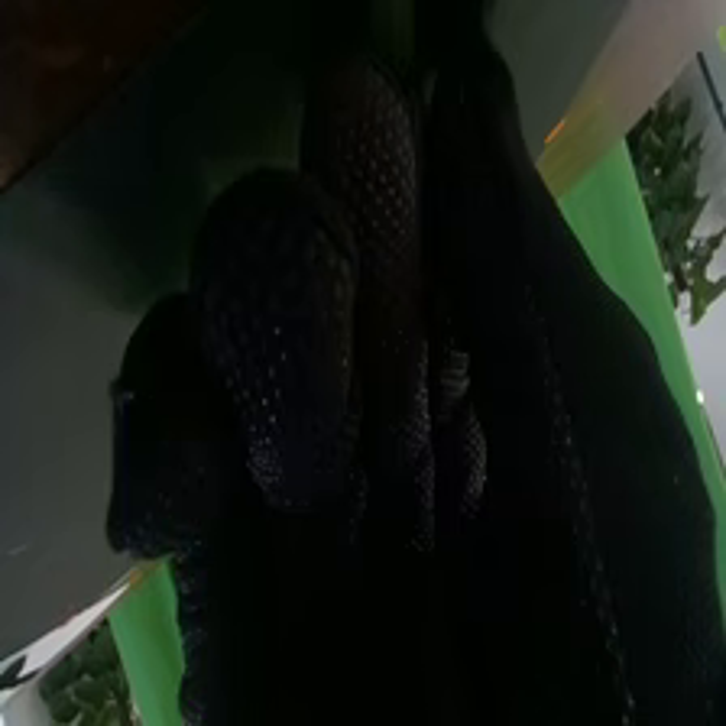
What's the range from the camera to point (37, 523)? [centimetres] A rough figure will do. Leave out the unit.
16
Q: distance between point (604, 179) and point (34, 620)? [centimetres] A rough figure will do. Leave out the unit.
142
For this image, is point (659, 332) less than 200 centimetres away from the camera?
yes
